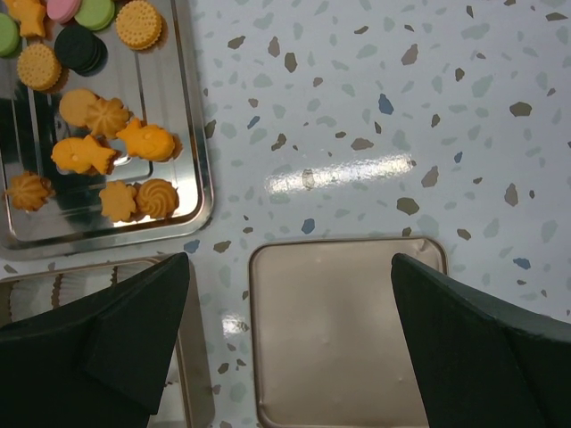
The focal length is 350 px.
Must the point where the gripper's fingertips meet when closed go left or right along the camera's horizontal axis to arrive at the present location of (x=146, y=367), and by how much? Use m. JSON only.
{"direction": "left", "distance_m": 0.043}

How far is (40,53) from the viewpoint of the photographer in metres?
0.369

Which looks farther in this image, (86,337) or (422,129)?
(422,129)

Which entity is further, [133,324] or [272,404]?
[272,404]

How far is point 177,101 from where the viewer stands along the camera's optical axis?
36.2 centimetres

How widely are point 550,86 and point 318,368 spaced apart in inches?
13.44

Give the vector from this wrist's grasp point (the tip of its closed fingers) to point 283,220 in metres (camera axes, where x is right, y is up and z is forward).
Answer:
(-0.008, 0.017, 0.198)

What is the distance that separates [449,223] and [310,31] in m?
0.231

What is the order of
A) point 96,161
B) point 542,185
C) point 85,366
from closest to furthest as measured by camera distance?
1. point 85,366
2. point 542,185
3. point 96,161

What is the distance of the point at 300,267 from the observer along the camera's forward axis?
13.47 inches

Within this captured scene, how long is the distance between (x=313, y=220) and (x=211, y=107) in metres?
0.156

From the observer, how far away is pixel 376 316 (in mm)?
332

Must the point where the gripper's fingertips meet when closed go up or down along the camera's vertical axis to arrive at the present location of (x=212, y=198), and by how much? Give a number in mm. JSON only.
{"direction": "up", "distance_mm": 39}

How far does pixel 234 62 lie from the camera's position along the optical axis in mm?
356

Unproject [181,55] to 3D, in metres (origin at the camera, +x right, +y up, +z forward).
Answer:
(-0.113, 0.167, 0.355)

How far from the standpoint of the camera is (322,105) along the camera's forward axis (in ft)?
1.130

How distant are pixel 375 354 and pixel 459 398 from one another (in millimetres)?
259

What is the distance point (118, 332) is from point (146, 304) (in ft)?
0.058

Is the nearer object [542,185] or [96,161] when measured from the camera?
[542,185]

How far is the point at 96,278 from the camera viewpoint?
365mm

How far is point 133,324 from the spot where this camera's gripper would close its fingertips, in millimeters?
68

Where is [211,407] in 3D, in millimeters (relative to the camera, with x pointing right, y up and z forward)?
(-80, -187, 347)

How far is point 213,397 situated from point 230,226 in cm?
17.4

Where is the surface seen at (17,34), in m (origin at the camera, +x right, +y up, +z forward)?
(-0.300, 0.202, 0.379)

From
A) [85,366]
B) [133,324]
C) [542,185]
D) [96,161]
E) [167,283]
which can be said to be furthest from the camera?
[96,161]

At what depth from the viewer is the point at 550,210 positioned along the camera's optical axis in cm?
31.7

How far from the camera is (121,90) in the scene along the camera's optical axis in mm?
370
